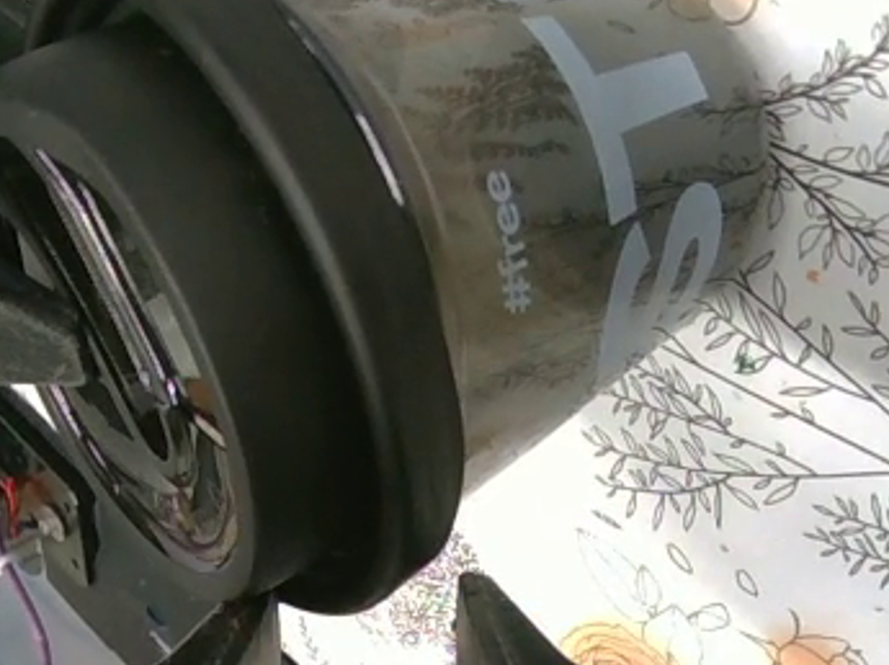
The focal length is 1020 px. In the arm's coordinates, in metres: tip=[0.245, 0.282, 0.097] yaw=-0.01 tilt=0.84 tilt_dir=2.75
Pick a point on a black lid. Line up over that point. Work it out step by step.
Black lid: pixel (179, 101)
Spot straight below the gripper: (684, 395)
Offset right in the image ≈ -0.005 m
Offset up in the image ≈ 0.074 m
Image right, in the arm's axes = (cos(yaw), sin(yaw)) = (cos(-0.01), sin(-0.01)) = (1.000, -0.010)
Image up, in the arm's axes = (-sin(yaw), cos(yaw)) = (0.010, 1.000)
Move = offset right × image right + offset up × image up = -0.005 × (1.000, -0.010) + 0.074 × (0.010, 1.000) = (-0.004, 0.074) m
Goal = tip + move = (0.245, 0.282) + (-0.004, 0.074) = (0.241, 0.356) m
Distance to move = √((-0.004)² + 0.074²) = 0.074 m
Lined up already (within 0.02 m)? 0.074 ≥ 0.02, so no
